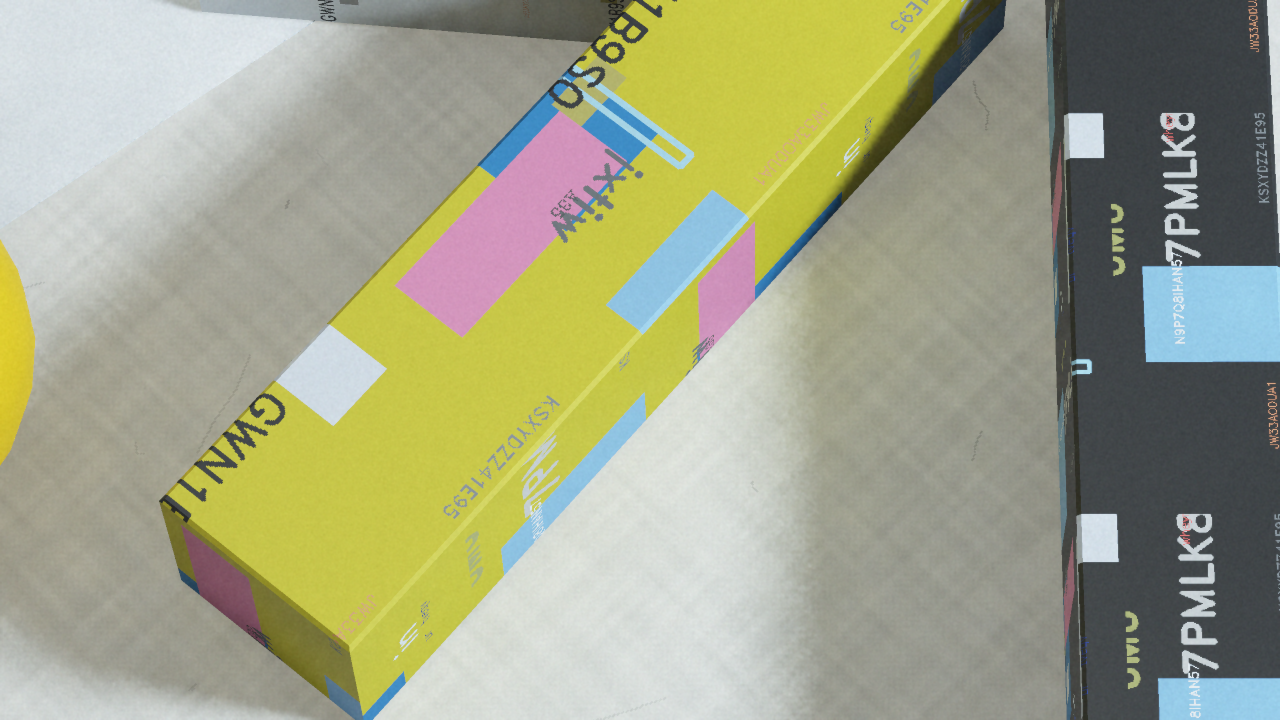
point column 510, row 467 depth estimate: 0.88 m
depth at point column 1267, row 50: 0.91 m
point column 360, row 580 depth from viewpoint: 0.87 m
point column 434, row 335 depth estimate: 0.89 m
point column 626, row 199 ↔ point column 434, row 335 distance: 0.04 m
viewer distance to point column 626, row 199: 0.90 m
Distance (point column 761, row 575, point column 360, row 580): 0.08 m
